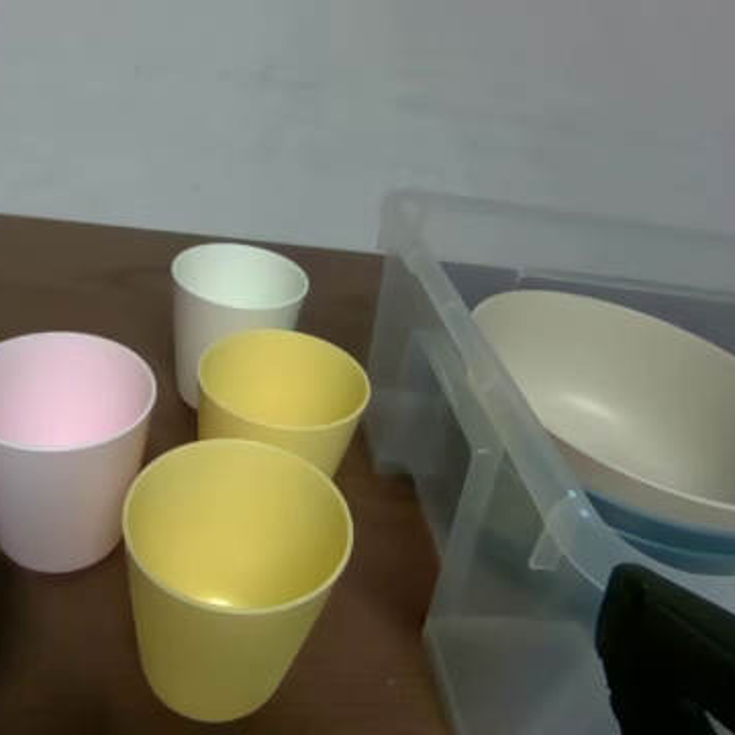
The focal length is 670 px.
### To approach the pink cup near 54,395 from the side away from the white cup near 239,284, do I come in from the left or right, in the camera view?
left

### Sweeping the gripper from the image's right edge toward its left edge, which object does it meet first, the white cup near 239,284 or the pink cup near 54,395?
the white cup

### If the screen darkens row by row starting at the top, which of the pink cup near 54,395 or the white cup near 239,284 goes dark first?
the white cup

